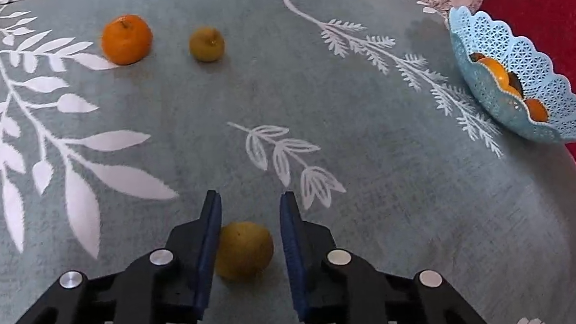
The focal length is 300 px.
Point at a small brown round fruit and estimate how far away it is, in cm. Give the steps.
Pixel: (207, 43)
Opposite edges: (189, 44), (224, 44)
Size in the image = 224 − 189 = 35 px
Real size ≈ 2.6 cm
Distance from the camera = focal length × real size ÷ size in the image = 300 × 2.6 ÷ 35 = 22.3 cm
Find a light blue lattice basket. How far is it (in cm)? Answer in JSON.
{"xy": [473, 34], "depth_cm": 29.6}
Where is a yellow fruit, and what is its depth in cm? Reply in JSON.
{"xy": [245, 250], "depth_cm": 10.9}
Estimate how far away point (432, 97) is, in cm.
23.3
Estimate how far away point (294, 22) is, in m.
0.281
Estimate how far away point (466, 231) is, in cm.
14.2
